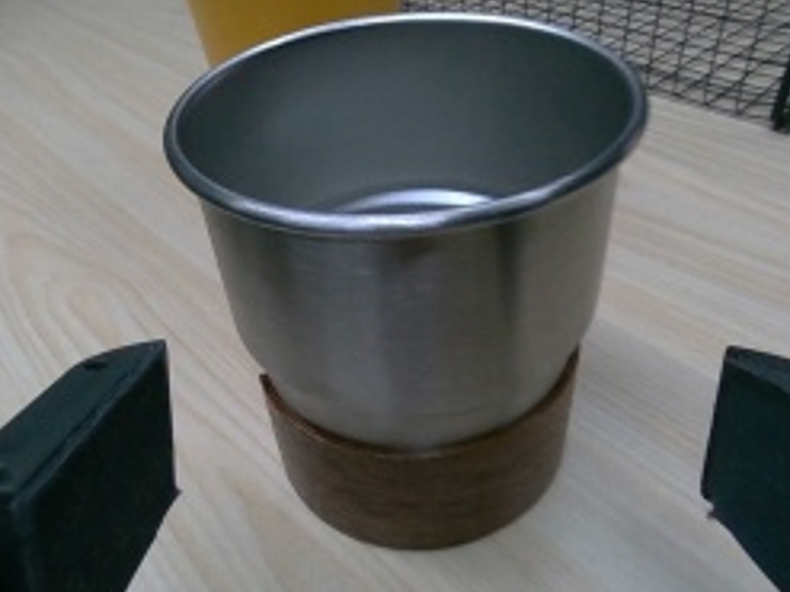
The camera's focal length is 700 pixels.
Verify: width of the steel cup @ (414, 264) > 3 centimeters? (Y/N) Y
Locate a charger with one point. I don't see a charger.
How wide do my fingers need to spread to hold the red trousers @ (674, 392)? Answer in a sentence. I don't see any red trousers in this image.
